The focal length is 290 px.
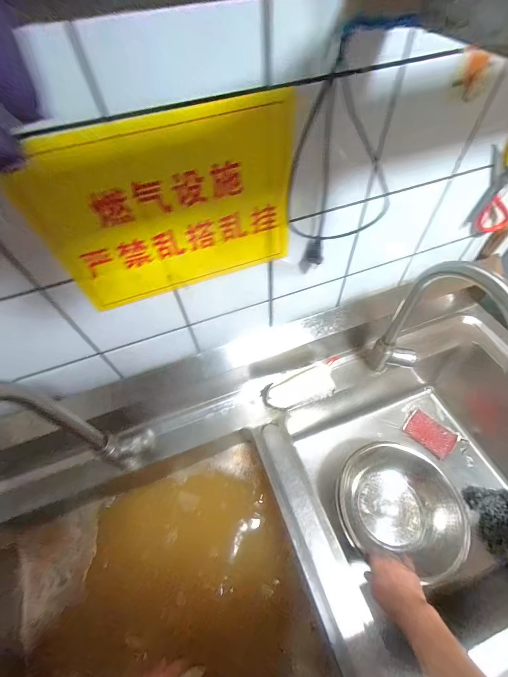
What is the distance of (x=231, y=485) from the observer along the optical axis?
0.626 meters

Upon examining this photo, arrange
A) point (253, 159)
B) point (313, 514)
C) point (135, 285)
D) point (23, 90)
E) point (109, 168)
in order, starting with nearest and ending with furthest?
point (23, 90) → point (109, 168) → point (253, 159) → point (135, 285) → point (313, 514)

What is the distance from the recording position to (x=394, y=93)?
32.4 cm

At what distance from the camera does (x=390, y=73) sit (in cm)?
30.8

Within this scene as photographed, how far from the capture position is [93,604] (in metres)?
0.531

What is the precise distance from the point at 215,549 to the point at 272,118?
2.304 feet

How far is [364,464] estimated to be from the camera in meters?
0.687

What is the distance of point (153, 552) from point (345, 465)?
0.439 meters

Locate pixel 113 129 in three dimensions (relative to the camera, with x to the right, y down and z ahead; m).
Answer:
(-0.128, -0.191, 0.267)

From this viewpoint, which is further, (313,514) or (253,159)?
(313,514)

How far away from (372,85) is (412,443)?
78.5 centimetres

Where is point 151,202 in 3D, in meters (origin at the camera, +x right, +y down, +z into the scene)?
(-0.114, -0.152, 0.327)

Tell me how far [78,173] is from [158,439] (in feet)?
1.540

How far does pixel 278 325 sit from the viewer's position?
0.590m

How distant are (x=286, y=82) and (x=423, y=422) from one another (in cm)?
82.6

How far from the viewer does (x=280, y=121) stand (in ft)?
0.991

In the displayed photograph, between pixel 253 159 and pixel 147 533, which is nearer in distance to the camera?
pixel 253 159

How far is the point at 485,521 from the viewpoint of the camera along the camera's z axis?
661 mm

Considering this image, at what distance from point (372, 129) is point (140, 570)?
0.811 metres

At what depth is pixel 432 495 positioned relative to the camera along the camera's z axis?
0.677m

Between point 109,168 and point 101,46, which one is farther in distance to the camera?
point 109,168

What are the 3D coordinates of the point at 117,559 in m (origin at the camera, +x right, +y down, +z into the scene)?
(-0.264, 0.429, 0.568)

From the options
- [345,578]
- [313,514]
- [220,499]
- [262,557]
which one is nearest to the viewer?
[345,578]
